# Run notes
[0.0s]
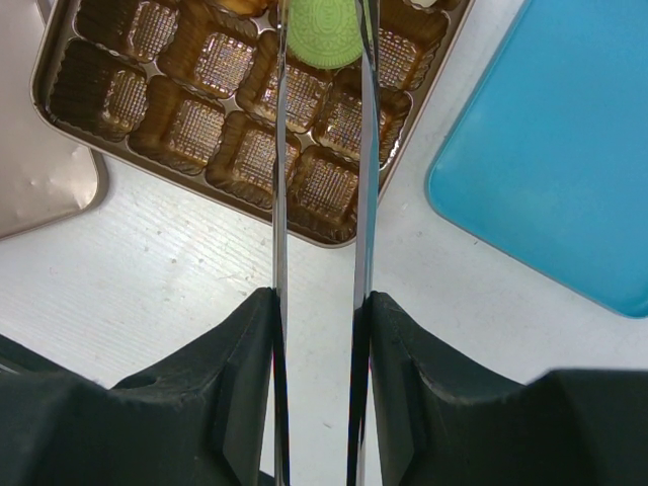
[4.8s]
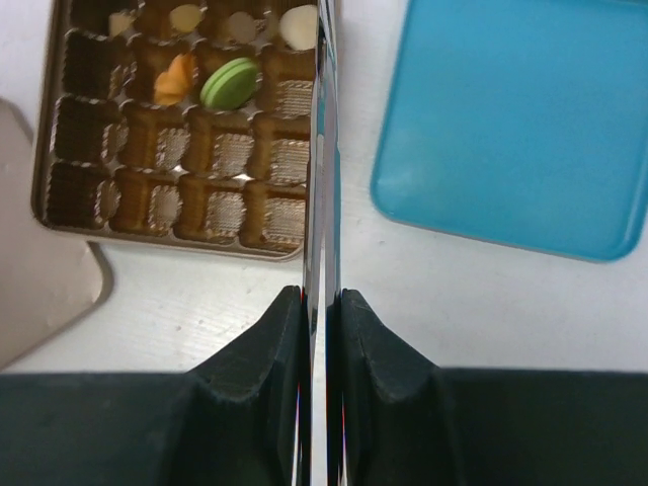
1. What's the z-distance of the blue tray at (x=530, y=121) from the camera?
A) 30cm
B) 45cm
A)
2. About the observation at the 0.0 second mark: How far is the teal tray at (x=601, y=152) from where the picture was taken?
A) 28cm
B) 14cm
A)
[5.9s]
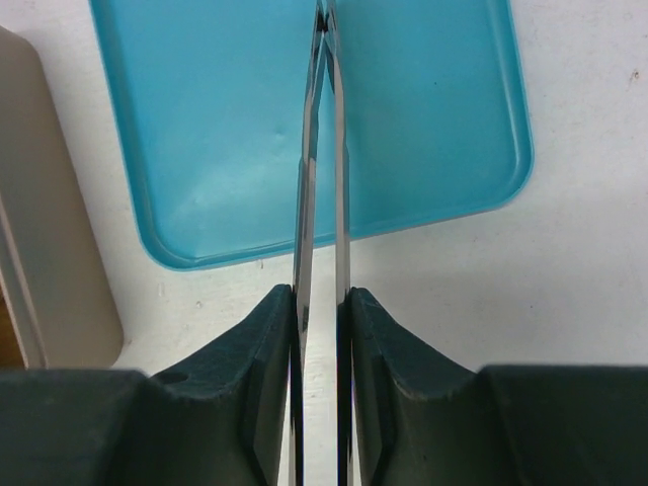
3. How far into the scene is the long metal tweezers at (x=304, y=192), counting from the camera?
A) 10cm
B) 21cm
B)
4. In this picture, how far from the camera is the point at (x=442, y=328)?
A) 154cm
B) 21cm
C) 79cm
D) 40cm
B)
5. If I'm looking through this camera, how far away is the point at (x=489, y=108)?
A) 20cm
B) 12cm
A)
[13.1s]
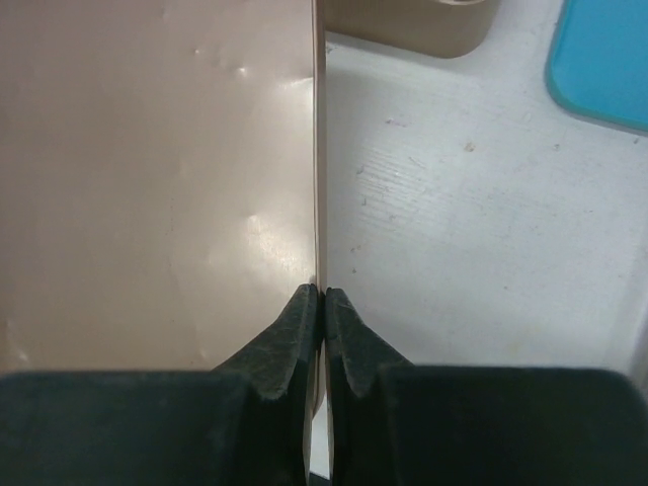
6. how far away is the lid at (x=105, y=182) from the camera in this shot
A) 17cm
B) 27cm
A)
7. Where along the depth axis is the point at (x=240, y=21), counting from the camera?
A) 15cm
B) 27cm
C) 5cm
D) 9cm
A)
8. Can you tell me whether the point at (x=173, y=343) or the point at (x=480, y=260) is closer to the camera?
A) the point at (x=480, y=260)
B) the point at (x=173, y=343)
B)
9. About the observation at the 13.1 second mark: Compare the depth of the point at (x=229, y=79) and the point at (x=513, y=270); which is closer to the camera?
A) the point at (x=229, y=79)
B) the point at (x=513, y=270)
A)
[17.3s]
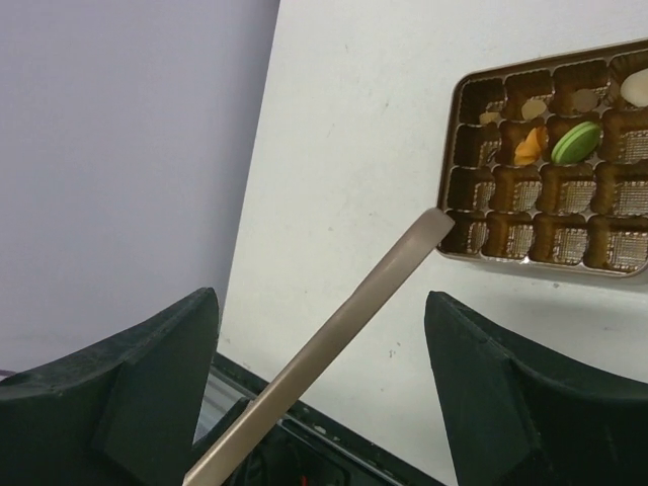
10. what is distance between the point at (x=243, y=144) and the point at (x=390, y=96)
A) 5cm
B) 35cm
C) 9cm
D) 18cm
B)
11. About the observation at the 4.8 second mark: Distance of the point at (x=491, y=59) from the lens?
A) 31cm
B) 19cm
A)
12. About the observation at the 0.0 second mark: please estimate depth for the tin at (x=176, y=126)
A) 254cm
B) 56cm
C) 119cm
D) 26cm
D)
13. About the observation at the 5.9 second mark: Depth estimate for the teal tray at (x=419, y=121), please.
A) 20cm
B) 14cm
A)
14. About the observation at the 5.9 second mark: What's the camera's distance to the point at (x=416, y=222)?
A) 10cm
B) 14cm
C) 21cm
C)
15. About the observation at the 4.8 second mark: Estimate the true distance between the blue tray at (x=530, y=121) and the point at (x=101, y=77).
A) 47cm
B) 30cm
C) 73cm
B)
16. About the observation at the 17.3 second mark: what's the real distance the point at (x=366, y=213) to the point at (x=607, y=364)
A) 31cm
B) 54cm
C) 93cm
A)
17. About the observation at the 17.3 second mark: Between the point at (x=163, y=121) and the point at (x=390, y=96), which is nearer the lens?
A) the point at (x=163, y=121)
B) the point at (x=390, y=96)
B)
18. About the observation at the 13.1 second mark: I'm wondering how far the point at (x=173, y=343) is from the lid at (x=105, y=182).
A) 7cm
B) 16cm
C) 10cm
A)
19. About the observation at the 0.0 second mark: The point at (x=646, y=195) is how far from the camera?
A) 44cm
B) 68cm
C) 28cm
C)
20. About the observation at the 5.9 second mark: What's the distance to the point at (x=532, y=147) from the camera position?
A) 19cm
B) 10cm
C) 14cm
A)
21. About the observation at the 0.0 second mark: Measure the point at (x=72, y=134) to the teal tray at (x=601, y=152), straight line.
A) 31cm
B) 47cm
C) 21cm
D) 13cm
A)
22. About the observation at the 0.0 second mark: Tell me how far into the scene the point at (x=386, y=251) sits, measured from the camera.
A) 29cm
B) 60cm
A)
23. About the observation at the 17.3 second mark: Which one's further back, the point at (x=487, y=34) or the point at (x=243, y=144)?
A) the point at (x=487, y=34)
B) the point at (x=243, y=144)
B)
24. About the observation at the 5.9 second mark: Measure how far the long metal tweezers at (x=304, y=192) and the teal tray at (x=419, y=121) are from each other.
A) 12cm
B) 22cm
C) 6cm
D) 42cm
C)
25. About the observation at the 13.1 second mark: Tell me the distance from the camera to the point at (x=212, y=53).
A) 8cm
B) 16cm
B)
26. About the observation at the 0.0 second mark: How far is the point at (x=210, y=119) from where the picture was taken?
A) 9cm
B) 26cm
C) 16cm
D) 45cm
B)
